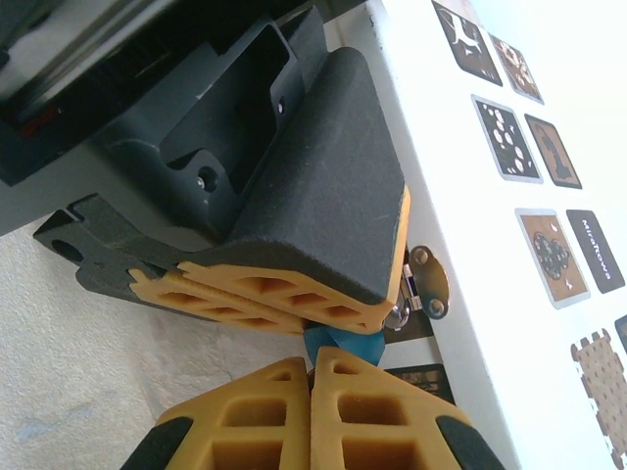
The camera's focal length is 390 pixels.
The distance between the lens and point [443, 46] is 158mm.
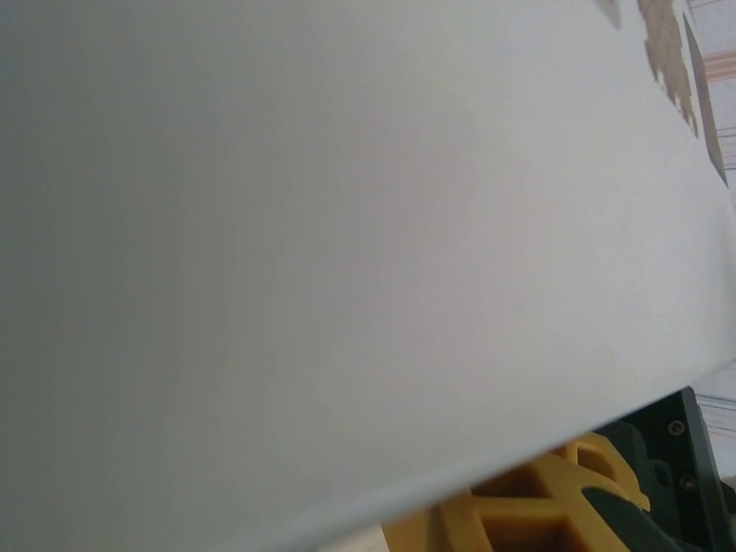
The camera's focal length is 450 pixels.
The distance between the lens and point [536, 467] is 66mm.
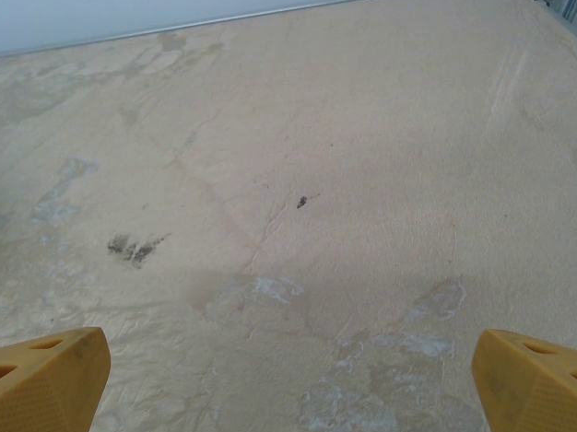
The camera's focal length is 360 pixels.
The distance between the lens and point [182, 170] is 237mm.
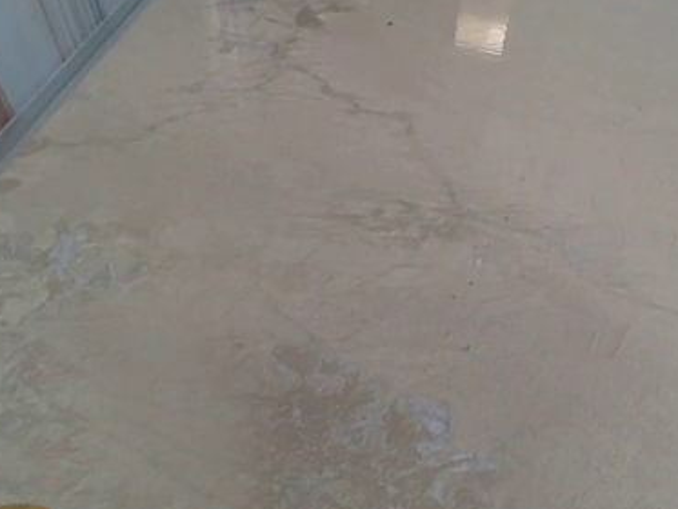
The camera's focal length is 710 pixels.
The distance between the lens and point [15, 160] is 342mm.
